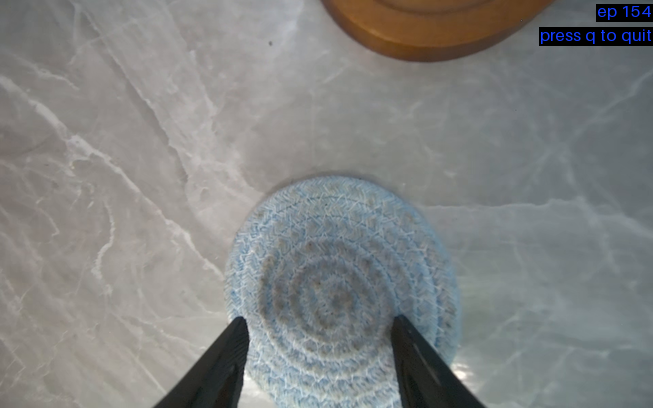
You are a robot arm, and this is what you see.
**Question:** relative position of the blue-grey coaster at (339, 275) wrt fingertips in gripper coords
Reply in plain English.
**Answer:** Relative to the jaws and in their own frame, the blue-grey coaster at (339, 275) is 0.4 in right, 0.6 in up and 0.5 in forward.

